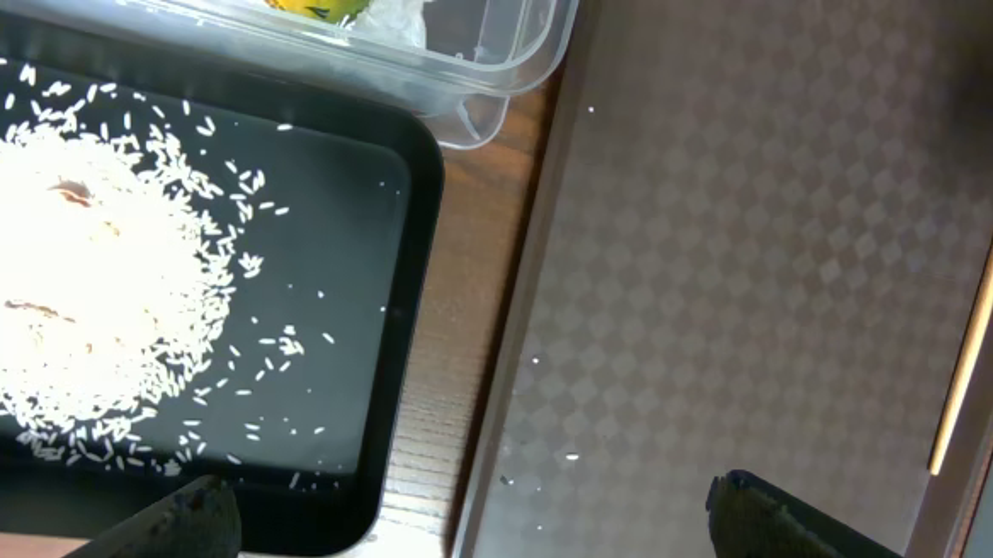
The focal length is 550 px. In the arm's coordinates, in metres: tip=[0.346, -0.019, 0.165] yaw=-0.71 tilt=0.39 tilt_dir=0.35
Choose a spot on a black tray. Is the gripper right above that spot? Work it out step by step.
Black tray: pixel (354, 167)
Going straight down, the gripper lands at: (396, 337)
Offset right in the picture ~ -0.019 m
Offset up in the picture ~ 0.077 m
Picture right, in the arm's axes = (cos(yaw), sin(yaw)) = (cos(-0.71), sin(-0.71)) = (0.758, -0.652)
Picture up, in the arm's axes = (-sin(yaw), cos(yaw)) = (0.652, 0.758)
Move = offset right * picture right + offset up * picture up = -0.019 * (0.758, -0.652) + 0.077 * (0.652, 0.758) = (0.036, 0.071) m
Target = tip + move = (0.346, -0.019) + (0.036, 0.071) = (0.382, 0.052) m
Distance to move = sqrt(0.036**2 + 0.071**2) = 0.080 m
Lined up (within 0.02 m)? 0.080 >= 0.02, so no
